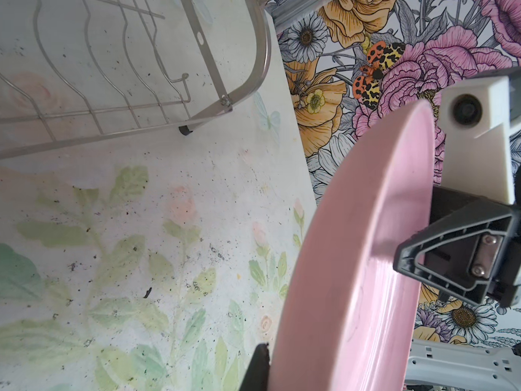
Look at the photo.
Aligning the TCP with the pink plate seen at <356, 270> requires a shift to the right.
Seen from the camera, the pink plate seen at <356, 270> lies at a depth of 6.2 centimeters.
